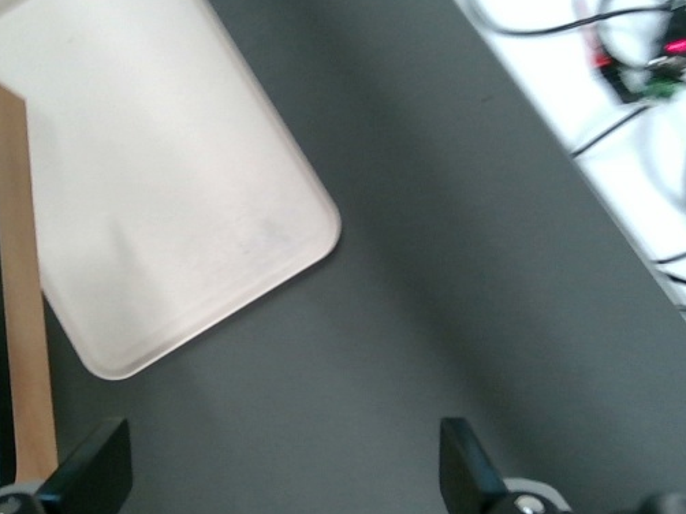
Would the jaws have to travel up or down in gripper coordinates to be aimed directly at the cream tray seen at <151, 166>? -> Up.
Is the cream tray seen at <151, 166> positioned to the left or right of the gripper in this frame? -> Left.
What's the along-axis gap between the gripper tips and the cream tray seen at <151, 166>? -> 0.351 m.
